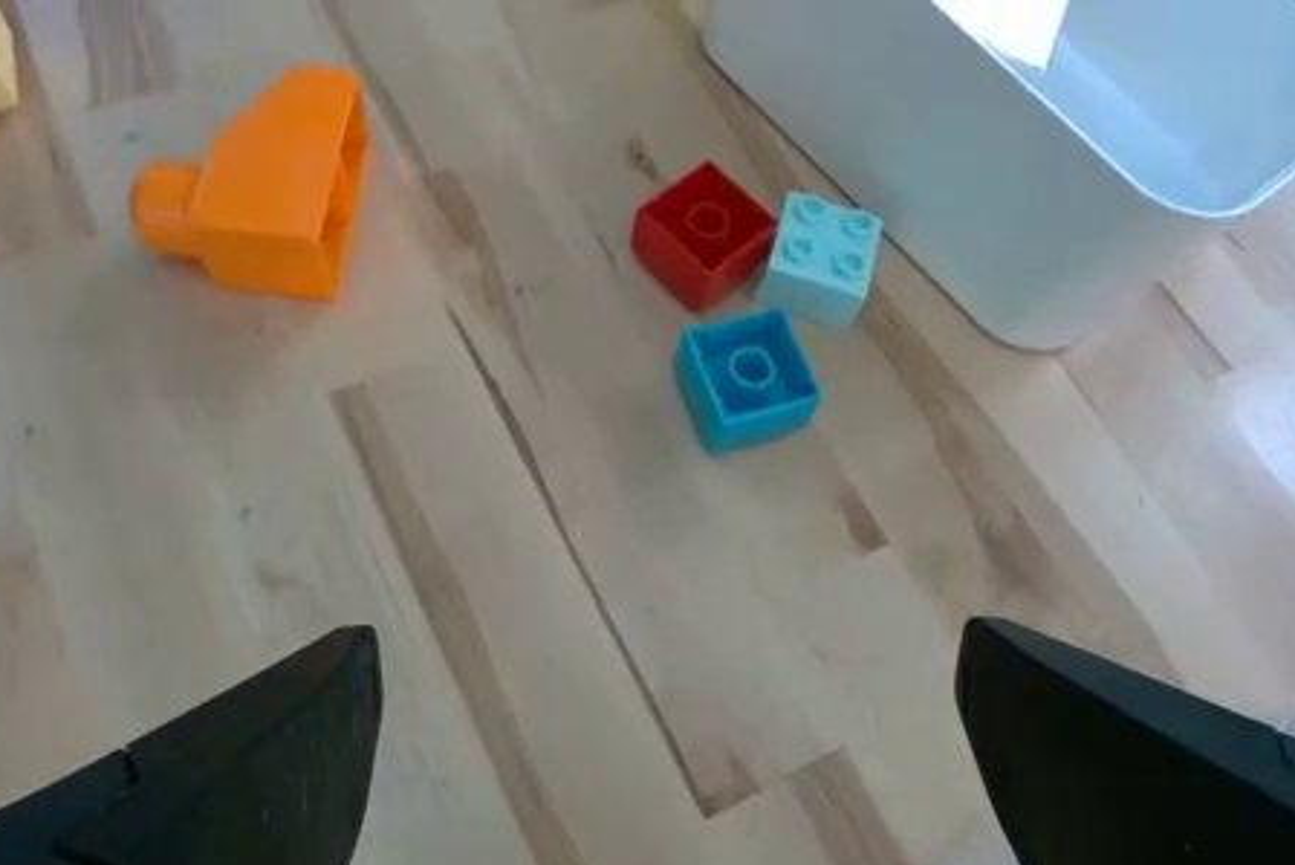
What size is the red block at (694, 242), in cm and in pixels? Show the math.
Actual span: about 3.8 cm
Edges: (658, 279), (744, 193)
Apparent span = sqrt((744 - 658)^2 + (279 - 193)^2) = 122 px
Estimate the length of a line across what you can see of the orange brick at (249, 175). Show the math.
Actual span: about 5.6 cm
Edges: (232, 285), (262, 96)
Apparent span = sqrt((262 - 232)^2 + (285 - 96)^2) = 191 px
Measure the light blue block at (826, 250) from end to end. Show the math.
Actual span: about 3.7 cm
Edges: (805, 319), (840, 206)
Apparent span = sqrt((840 - 805)^2 + (319 - 206)^2) = 118 px
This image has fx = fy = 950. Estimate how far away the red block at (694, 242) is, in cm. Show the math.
Distance = focal length * actual span / apparent span = 950 * 3.8 / 122 = 29.6 cm
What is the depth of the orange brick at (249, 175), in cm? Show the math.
Distance = focal length * actual span / apparent span = 950 * 5.6 / 191 = 27.9 cm
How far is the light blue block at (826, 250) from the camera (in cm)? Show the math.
Distance = focal length * actual span / apparent span = 950 * 3.7 / 118 = 29.8 cm
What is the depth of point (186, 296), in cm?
28.4
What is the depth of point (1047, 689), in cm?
8.9
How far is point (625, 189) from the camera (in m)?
0.316
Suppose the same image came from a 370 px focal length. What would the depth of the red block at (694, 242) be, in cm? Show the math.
Distance = focal length * actual span / apparent span = 370 * 3.8 / 122 = 11.5 cm
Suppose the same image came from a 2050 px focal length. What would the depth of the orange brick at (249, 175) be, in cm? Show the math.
Distance = focal length * actual span / apparent span = 2050 * 5.6 / 191 = 60.1 cm
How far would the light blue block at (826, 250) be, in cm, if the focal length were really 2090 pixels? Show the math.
Distance = focal length * actual span / apparent span = 2090 * 3.7 / 118 = 65.5 cm
